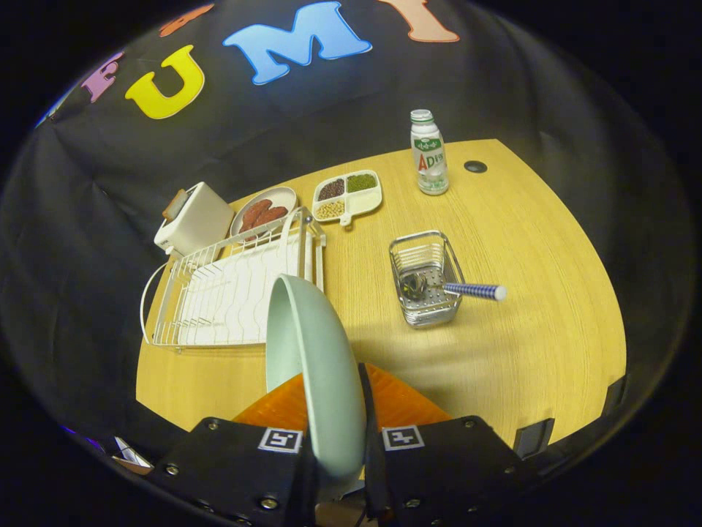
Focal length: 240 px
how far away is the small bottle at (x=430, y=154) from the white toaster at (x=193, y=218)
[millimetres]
about 533 mm
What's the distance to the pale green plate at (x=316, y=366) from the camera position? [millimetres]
about 85 mm
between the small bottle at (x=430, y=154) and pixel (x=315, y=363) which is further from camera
the small bottle at (x=430, y=154)
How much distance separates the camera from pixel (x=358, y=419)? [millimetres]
about 75 mm
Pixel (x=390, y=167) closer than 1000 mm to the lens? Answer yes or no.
yes
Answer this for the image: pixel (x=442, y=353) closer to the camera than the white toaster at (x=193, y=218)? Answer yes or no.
yes
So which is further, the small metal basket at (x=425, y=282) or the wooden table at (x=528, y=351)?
the small metal basket
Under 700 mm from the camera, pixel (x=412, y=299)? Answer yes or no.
yes
